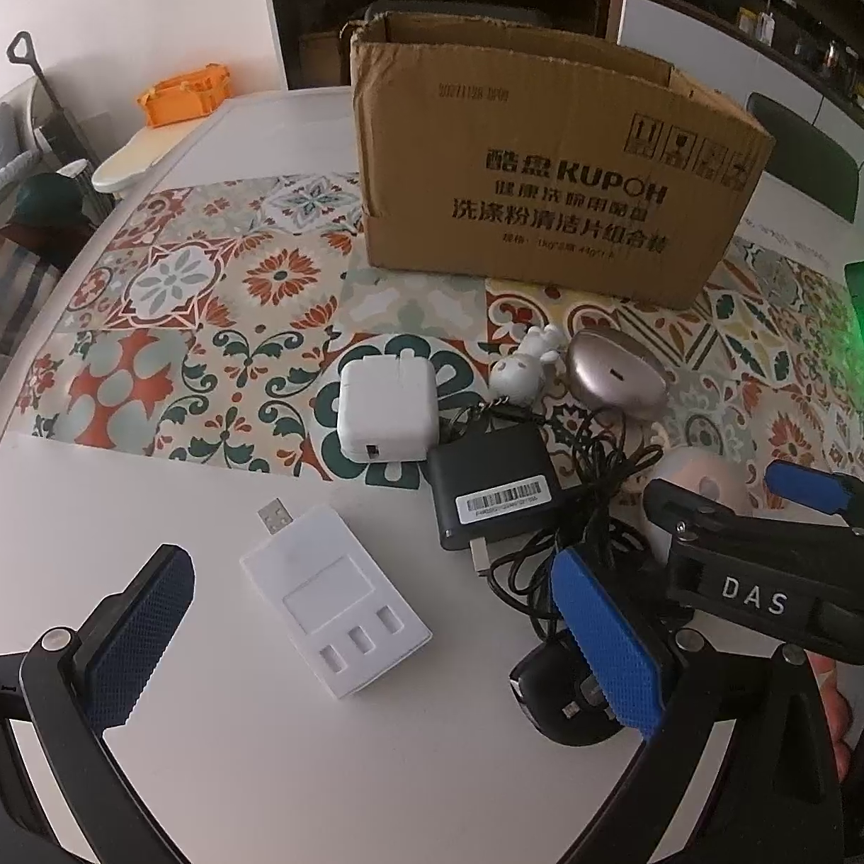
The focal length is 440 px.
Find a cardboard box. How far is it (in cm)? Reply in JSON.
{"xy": [517, 152], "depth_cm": 17.9}
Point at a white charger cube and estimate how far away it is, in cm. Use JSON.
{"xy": [387, 395], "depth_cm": 19.3}
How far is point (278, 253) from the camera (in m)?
0.297
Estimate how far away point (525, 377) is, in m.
0.203
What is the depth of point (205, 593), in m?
0.186
